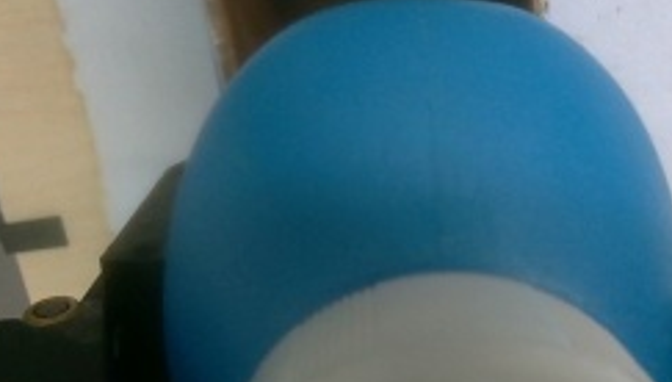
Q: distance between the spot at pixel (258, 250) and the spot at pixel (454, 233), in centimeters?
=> 2.4cm
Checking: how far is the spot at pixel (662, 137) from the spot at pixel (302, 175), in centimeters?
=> 33.5cm
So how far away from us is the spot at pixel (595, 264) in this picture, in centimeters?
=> 7.2cm
